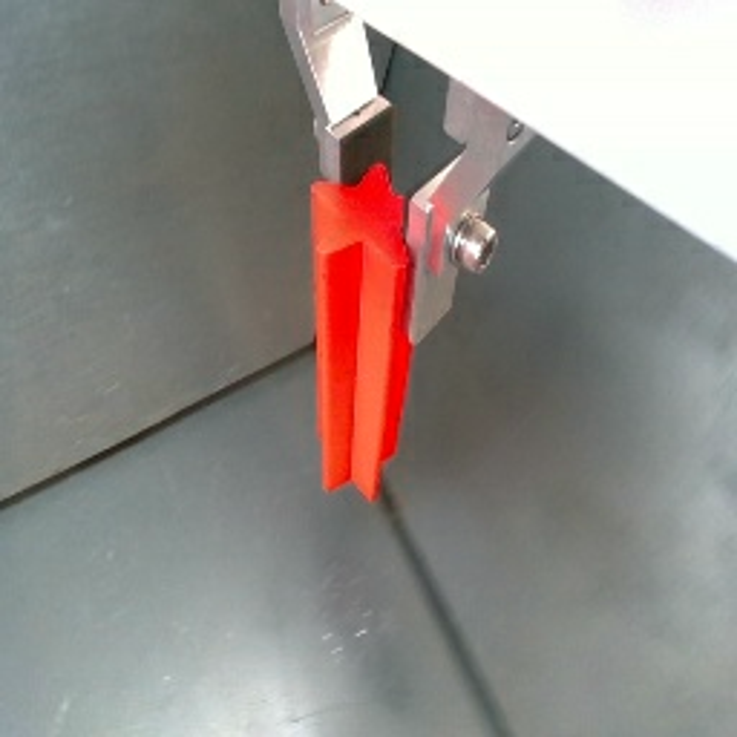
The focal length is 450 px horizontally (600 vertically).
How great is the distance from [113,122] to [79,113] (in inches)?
0.62

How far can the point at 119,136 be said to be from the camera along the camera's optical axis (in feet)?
0.777

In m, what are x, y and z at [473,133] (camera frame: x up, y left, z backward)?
(0.039, -0.025, -0.099)

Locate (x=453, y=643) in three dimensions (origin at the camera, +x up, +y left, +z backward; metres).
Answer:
(-0.104, -0.048, -0.228)

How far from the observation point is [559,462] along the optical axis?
8.05 inches

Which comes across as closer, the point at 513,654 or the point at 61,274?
the point at 513,654

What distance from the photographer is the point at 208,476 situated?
0.260 m

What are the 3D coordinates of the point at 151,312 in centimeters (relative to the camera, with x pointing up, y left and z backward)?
(2.5, 11.8, -25.4)

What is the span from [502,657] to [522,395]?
0.304 ft

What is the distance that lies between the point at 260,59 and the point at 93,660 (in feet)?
0.836

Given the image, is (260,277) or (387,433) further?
(260,277)

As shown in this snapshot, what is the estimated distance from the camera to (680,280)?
0.614ft

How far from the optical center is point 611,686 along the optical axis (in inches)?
7.23

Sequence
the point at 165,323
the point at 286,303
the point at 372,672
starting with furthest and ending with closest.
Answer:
the point at 286,303 > the point at 165,323 > the point at 372,672

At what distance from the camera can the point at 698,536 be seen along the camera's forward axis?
0.174 meters

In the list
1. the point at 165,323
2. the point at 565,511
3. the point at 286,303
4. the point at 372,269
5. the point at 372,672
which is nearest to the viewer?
the point at 372,269

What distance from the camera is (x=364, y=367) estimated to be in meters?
0.156

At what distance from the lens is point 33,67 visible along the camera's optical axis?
0.219m

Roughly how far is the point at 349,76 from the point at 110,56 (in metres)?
0.176

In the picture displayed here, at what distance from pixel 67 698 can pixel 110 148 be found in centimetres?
20.4

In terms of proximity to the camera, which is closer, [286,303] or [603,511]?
[603,511]

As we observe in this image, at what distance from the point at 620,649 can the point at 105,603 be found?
240 mm

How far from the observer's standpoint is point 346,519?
255mm
